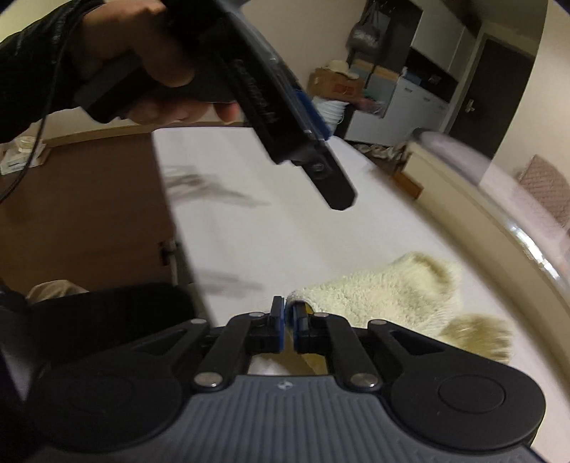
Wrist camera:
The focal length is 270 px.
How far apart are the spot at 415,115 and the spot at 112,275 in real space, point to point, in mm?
They're about 3060 mm apart.
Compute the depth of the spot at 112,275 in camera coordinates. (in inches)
I'd estimate 33.3 in.
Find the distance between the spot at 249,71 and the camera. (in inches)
The spot at 249,71 sits about 4.0 in away.
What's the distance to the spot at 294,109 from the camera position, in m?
The camera is 0.112 m from the spot at 294,109.
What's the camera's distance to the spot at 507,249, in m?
About 0.293 m from the camera.
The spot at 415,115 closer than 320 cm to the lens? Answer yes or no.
yes
